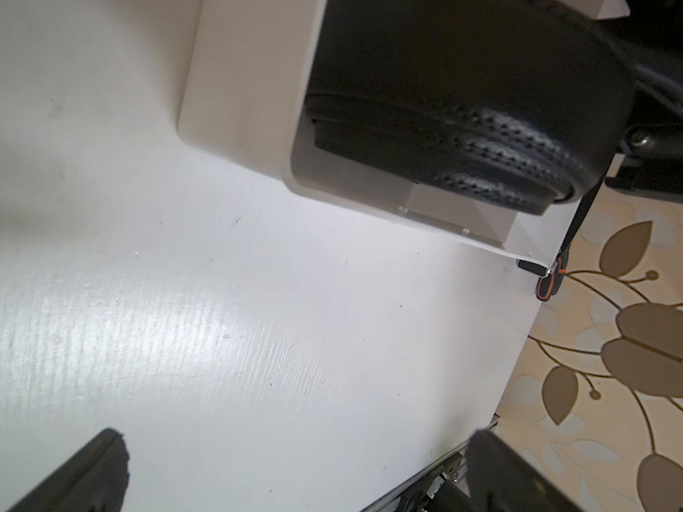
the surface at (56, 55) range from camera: 101 mm
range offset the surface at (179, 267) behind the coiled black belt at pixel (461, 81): 59 mm
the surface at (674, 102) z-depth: 179 mm
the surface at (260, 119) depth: 93 mm
